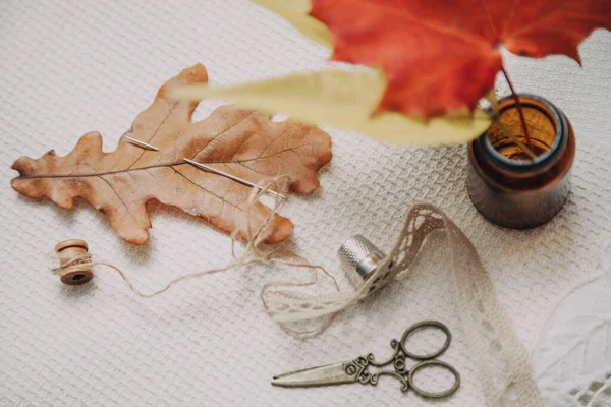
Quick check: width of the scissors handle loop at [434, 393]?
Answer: 1.9 cm
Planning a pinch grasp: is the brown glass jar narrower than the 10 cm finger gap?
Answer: Yes
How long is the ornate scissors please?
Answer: 9.0 cm
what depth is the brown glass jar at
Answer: 43.6 cm
